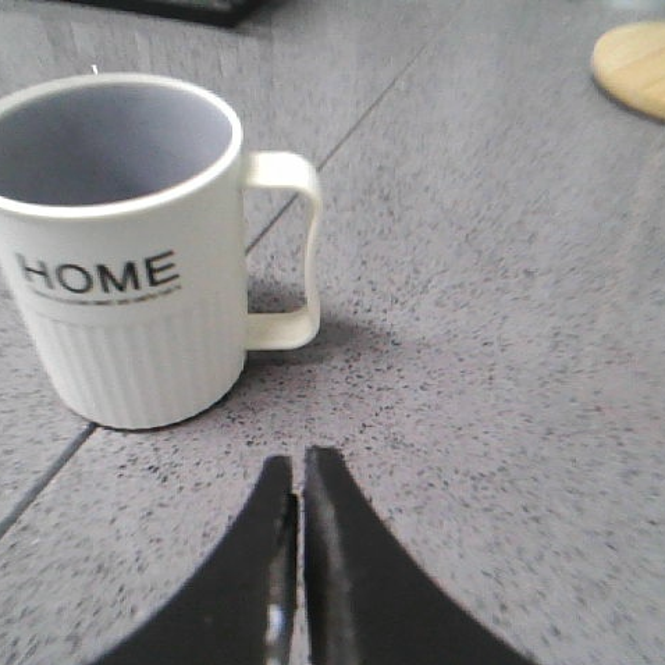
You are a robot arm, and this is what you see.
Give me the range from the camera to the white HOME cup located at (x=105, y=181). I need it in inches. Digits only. 9.5
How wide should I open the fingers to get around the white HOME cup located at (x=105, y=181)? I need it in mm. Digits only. 96
